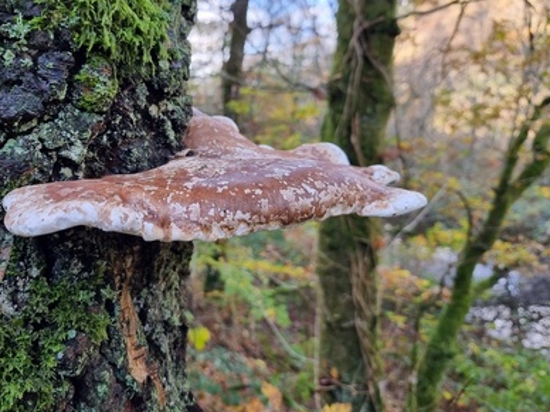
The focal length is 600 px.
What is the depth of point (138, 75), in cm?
31.1
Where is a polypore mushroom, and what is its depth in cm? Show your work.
Location: (213, 190)
Endpoints: (3, 204), (423, 196)
Size in pixels = sqrt((423 - 3)**2 + (204 - 196)**2) = 420 px
True size ~ 19.0 cm
Distance from the camera = focal length * true size / size in pixels = 600 * 19.0 / 420 = 27.1 cm
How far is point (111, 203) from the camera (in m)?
0.240
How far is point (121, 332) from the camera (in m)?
0.295
